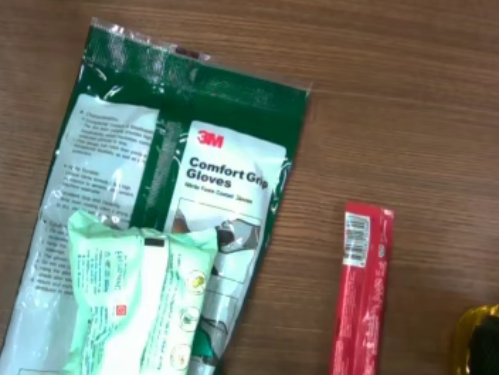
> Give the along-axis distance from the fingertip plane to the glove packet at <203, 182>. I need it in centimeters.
17.2 centimeters
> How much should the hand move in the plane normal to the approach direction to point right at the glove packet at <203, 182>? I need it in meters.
0.016 meters left and 0.047 meters down
